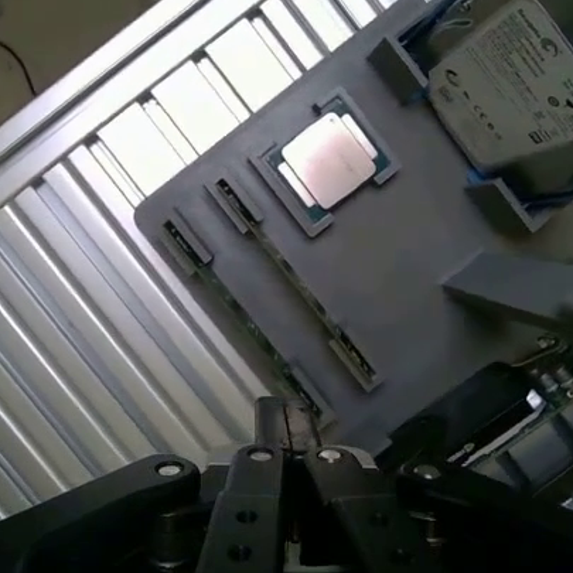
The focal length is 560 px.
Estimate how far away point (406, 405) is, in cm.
32.4
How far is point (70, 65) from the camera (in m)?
1.14
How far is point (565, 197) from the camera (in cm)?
26.1
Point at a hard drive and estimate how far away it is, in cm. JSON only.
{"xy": [559, 94], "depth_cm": 21.4}
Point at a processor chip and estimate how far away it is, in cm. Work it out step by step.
Location: (327, 163)
Edges: (293, 187), (364, 134)
Apparent size = √((364 - 293)² + (187 - 134)²) = 89 px
True size ≈ 4.8 cm
Distance from the camera = focal length × true size / apparent size = 560 × 4.8 / 89 = 30.2 cm
